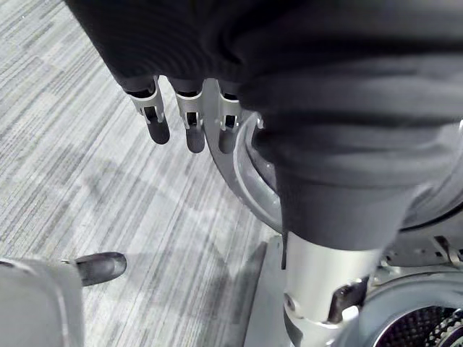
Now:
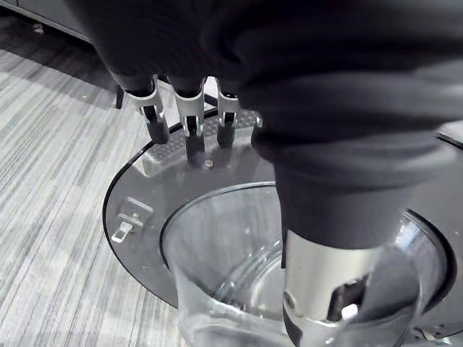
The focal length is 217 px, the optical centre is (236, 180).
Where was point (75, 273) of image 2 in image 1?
[143, 151]
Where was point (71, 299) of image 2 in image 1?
[138, 168]
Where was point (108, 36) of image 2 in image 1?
on the gripper
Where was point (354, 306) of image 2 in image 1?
on the gripper
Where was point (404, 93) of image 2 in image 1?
on the gripper
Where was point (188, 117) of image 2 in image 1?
on the gripper
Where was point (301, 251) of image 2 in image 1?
on the gripper
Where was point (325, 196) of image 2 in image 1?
on the gripper
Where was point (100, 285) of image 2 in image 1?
[159, 167]
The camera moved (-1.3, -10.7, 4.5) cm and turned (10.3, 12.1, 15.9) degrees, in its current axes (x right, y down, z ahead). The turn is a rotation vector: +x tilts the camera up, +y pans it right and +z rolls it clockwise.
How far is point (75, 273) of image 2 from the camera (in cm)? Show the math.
Same point in image 1: (143, 151)
Lens distortion: small
With the camera's turn undone = (143, 151) rotated by (-10.3, -12.1, -15.9) degrees = (83, 226)
Parallax in y = 226 - 273 = -47 px
Pixels from centre = 226 - 180 = 46 px
Depth = (focal length × move down - pixels from centre × move ahead) / parallax = (217 × (-10.7) - 46 × 4.5) / (-47) = (-2321.9 - 207) / (-47) = -2528.9 / (-47) = 53.8 cm
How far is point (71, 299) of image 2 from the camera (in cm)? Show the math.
Same point in image 1: (138, 168)
Lens distortion: small
With the camera's turn undone = (138, 168) rotated by (-10.3, -12.1, -15.9) degrees = (80, 247)
Parallax in y = 247 - 299 = -52 px
Pixels from centre = 247 - 180 = 67 px
Depth = (focal length × move down - pixels from centre × move ahead) / parallax = (217 × (-10.7) - 67 × 4.5) / (-52) = (-2321.9 - 301.5) / (-52) = -2623.4 / (-52) = 50.5 cm
